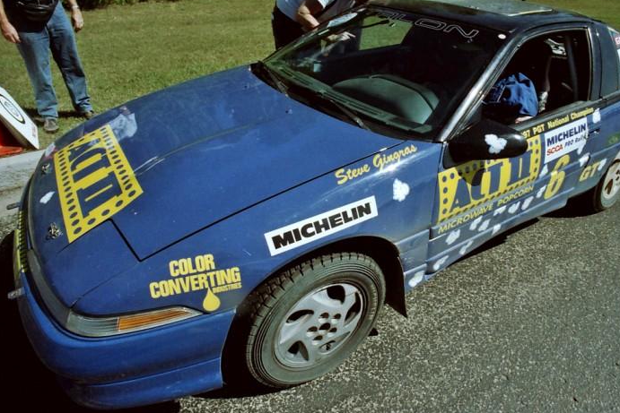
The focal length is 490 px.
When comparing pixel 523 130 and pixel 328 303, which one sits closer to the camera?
pixel 328 303

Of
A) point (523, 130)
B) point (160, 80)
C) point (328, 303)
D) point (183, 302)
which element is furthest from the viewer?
point (160, 80)

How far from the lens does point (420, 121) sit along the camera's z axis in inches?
89.4

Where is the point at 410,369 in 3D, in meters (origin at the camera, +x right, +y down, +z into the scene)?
(0.47, 0.77, 2.27)

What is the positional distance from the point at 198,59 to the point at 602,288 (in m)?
5.61

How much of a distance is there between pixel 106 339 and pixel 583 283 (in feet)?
8.52

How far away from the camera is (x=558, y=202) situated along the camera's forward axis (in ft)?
9.77

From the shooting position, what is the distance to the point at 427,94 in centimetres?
241

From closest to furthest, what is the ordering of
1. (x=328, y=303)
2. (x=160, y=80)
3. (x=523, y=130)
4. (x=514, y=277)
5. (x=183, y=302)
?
(x=183, y=302) → (x=328, y=303) → (x=523, y=130) → (x=514, y=277) → (x=160, y=80)

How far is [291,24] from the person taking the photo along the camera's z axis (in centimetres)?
429

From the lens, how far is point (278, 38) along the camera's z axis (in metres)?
4.44

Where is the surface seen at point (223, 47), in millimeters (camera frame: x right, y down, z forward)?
(-1268, -2366, 7365)

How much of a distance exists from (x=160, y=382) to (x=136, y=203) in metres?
0.67

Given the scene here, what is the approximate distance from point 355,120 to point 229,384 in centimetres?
132

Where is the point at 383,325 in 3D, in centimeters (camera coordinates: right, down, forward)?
(38, 62, 252)

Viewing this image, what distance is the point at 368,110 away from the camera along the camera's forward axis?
2377 mm

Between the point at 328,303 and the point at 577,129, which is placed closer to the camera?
the point at 328,303

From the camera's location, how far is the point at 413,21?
2796 mm

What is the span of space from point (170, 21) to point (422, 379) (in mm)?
8780

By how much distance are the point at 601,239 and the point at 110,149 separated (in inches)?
122

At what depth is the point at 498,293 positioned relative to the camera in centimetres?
275

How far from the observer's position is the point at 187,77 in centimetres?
587

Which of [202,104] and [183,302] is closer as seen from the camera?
[183,302]
